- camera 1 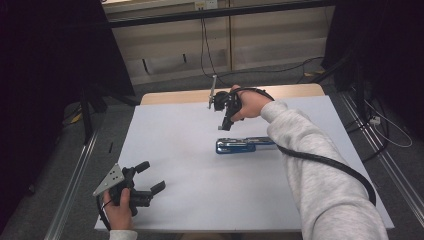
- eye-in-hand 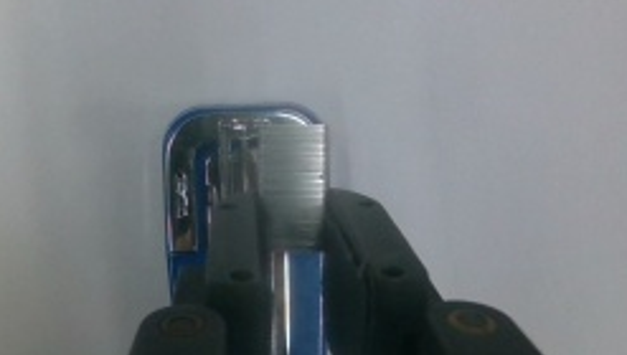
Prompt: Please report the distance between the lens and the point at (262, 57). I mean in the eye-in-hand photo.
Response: It's about 19.8 centimetres away.

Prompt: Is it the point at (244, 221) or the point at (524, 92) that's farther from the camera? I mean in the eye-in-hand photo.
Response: Probably the point at (524, 92).

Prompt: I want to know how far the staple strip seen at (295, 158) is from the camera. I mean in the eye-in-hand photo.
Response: Maybe 10.4 centimetres.

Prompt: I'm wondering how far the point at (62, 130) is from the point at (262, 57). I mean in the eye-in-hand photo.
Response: Straight line: 7.7 centimetres.

